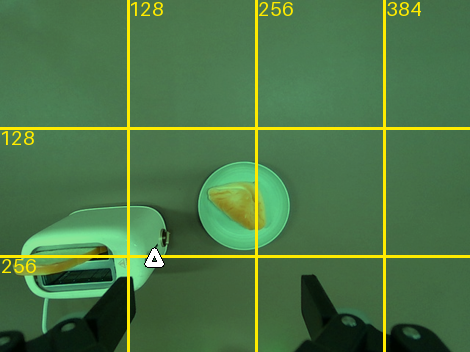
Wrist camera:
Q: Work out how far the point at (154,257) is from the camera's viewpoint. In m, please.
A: 0.51 m
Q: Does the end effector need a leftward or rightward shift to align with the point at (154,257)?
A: Left
